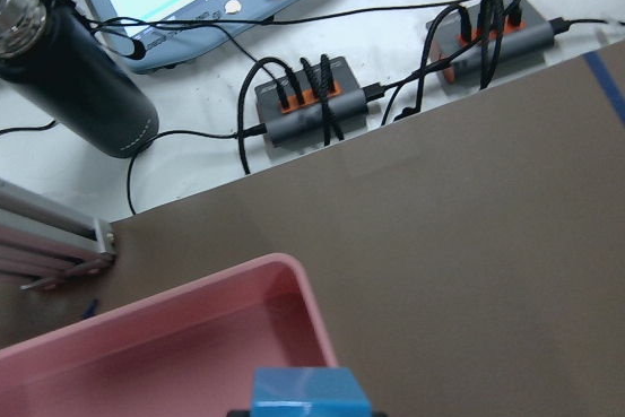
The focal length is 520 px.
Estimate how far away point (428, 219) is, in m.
0.357
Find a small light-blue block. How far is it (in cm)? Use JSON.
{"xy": [309, 404], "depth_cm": 14.5}
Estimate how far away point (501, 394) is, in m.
0.317
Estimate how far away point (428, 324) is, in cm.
33.6
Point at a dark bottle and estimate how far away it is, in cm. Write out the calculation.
Location: (60, 80)
Opposite edges: (16, 89), (90, 30)
Size in pixels = √((90 − 16)² + (89 − 30)²) = 95 px
Real size ≈ 7.0 cm
Depth = focal length × real size / size in pixels = 520 × 7.0 / 95 = 38.3 cm
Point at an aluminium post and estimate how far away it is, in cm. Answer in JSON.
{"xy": [3, 228], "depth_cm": 26.3}
